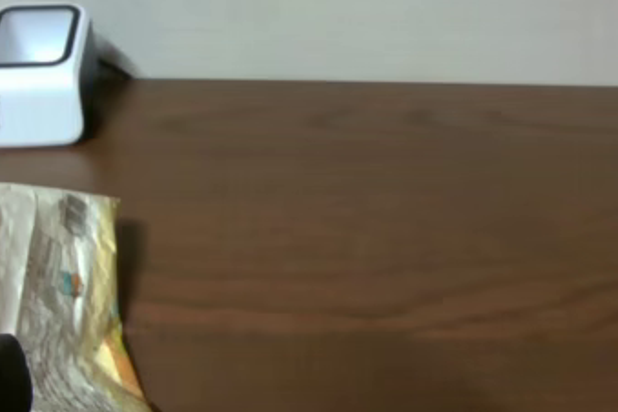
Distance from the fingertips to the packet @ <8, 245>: 222 mm.
